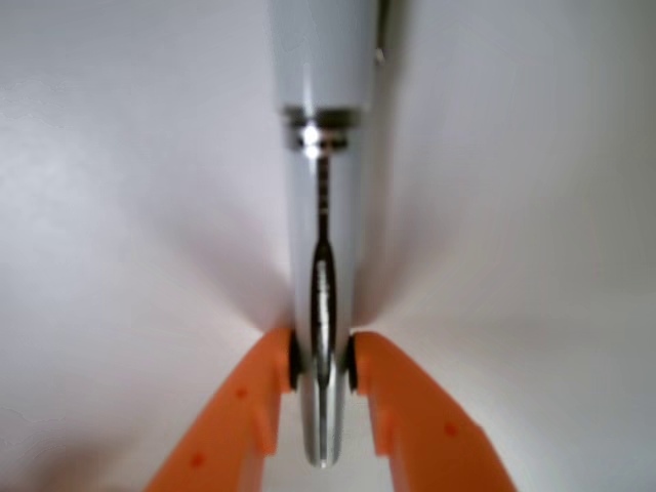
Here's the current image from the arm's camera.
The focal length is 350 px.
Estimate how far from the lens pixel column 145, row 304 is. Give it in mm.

About 116 mm

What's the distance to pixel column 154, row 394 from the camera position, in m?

About 0.133 m

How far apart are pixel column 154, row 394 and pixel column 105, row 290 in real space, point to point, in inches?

About 1.8 in

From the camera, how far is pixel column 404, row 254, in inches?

About 4.4 in

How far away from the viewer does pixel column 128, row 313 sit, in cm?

About 11.7 cm

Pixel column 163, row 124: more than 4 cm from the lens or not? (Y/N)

Y

